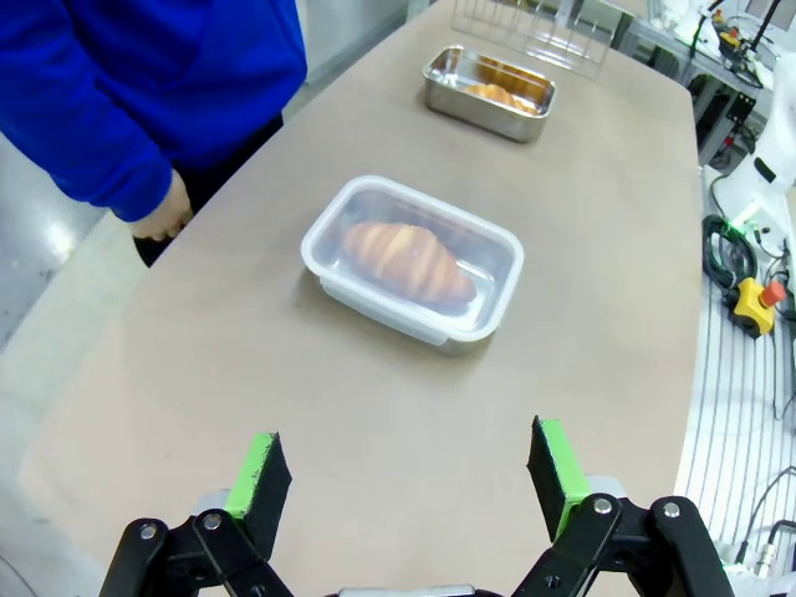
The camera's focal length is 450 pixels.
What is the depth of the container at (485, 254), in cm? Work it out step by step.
Real span ≈ 19.3 cm
Edges: (317, 220), (507, 304)
Apparent span = √((507 - 317)² + (304 - 220)²) = 208 px
Distance from the camera = focal length · real span / apparent span = 450 · 19.3 / 208 = 41.8 cm
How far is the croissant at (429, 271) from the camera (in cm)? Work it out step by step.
Real span ≈ 14.1 cm
Edges: (353, 225), (472, 298)
Apparent span = √((472 - 353)² + (298 - 225)²) = 140 px
Distance from the camera = focal length · real span / apparent span = 450 · 14.1 / 140 = 45.3 cm
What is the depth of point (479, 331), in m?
0.384
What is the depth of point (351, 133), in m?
0.570
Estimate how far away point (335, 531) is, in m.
0.336
